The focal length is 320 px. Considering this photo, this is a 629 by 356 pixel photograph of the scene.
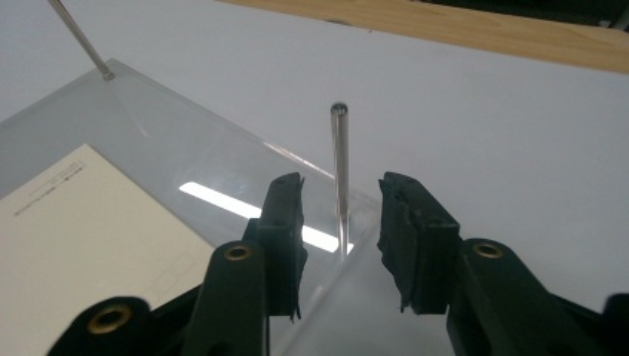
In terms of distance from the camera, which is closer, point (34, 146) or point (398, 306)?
point (398, 306)

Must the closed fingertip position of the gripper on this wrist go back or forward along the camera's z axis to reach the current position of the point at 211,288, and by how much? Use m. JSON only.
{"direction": "back", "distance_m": 0.054}

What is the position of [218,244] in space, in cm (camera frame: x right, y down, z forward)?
(-4.8, 3.3, 16.3)

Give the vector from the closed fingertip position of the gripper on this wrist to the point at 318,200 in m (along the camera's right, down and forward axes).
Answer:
(-0.006, 0.006, 0.062)

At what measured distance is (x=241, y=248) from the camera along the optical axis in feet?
0.227

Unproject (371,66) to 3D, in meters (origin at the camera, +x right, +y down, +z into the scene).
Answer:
(0.044, -0.084, 0.243)

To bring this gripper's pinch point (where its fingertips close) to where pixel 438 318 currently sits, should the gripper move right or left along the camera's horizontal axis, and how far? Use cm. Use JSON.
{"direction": "right", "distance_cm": 4.4}

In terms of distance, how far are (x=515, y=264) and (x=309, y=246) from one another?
0.106 meters

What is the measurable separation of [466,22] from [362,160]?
210mm

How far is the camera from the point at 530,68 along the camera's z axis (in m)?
0.229

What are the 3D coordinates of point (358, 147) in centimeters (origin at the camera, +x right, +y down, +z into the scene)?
(2.7, -1.8, 19.5)

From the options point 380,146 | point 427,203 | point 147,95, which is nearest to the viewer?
point 427,203

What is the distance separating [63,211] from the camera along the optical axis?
179 millimetres

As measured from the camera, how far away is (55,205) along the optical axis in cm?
18.2

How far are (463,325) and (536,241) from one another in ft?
0.377

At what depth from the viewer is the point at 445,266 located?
0.072m

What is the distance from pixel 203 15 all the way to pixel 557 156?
30.8 centimetres

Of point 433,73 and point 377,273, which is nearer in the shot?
point 377,273

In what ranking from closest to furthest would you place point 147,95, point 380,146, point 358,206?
point 358,206, point 380,146, point 147,95

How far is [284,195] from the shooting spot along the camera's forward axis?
8.8cm

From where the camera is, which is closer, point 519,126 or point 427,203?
point 427,203

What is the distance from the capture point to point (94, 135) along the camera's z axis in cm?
21.5

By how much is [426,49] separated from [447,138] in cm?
9.4

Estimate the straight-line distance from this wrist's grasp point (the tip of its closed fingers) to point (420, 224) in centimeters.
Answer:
4.4

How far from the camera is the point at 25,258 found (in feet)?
0.535

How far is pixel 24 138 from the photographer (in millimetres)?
217

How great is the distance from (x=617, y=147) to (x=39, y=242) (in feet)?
1.057
